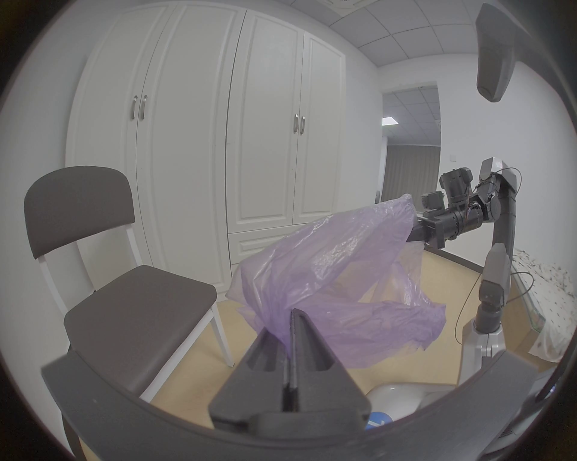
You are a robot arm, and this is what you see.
distance camera point x=275, y=186
Answer in a sentence.
Answer:
I'd estimate 83 cm.
Is point x=424, y=179 further back in the scene than point x=359, y=178?
Answer:
yep
What's farther from the viewpoint: point x=219, y=282 or point x=368, y=122? Answer in a sentence.
Answer:
Point x=368, y=122 is the farther one.
Are the camera and point x=348, y=165 separated by more than 300 cm?
Answer:
nope
does the camera sit more than 200 cm from point x=325, y=195
Answer:
nope
How far apart, point to point, are point x=424, y=179 and point x=368, y=122? Tell me briefly.
Answer:
Straight line: 523 cm.
I'd like to know the distance between point x=359, y=178 and point x=325, y=195. Answer in a sentence.
Answer:
My estimate is 137 cm.
